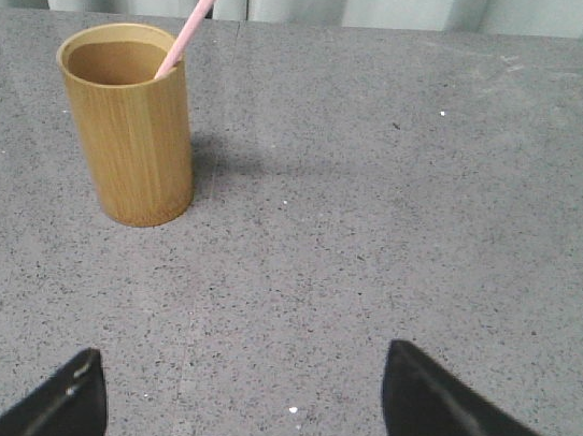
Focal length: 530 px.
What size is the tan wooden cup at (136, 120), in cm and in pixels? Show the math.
True size ≈ 14.7 cm
Endpoints: (109, 24), (166, 222)
Size in pixels = √((166 - 109)² + (222 - 24)²) = 206 px
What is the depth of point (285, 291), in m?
0.38
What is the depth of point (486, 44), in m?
0.61
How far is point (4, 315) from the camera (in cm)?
36.6
